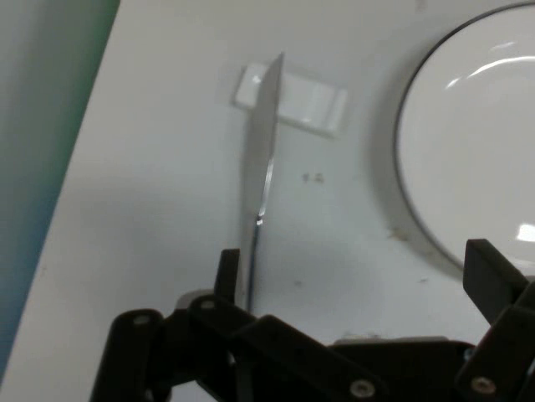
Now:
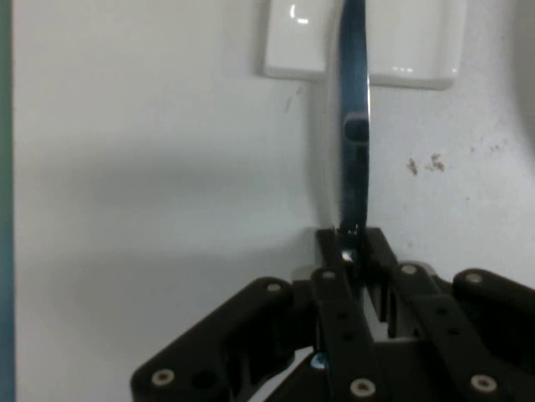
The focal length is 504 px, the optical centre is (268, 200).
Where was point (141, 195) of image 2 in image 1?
[147, 158]
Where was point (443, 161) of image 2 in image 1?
[322, 178]
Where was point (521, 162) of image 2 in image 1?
[364, 189]
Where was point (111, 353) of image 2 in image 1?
[103, 246]
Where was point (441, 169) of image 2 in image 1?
[320, 182]
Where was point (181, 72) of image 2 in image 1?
[189, 95]
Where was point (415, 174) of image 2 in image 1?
[305, 182]
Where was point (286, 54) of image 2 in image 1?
[246, 97]
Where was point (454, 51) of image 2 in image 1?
[334, 116]
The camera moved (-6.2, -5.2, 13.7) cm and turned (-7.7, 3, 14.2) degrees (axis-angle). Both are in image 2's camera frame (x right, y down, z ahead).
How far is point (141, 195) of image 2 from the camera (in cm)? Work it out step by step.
Same point in image 1: (147, 158)
Lens distortion: small
Corrected for the turn = (147, 158) rotated by (7.7, -3, -14.2) degrees = (101, 124)
Parallax in y = 124 - 195 = -71 px
Pixels from centre = 124 - 200 = -76 px
Depth = (focal length * move down - pixels from centre * move ahead) / parallax = (504 * (-5.2) - (-76) * 13.7) / (-71) = (-2620.8 - (-1041.2)) / (-71) = -1579.6 / (-71) = 22.2 cm
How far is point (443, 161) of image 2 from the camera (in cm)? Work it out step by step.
Same point in image 1: (322, 178)
Lens distortion: small
Corrected for the turn = (322, 178) rotated by (7.7, -3, -14.2) degrees = (281, 101)
Parallax in x = 281 - 443 = -162 px
Pixels from centre = 281 - 268 = 13 px
Depth = (focal length * move right - pixels from centre * move ahead) / parallax = (504 * (-6.2) - 13 * 13.7) / (-162) = (-3124.8 - 178.1) / (-162) = -3302.9 / (-162) = 20.4 cm
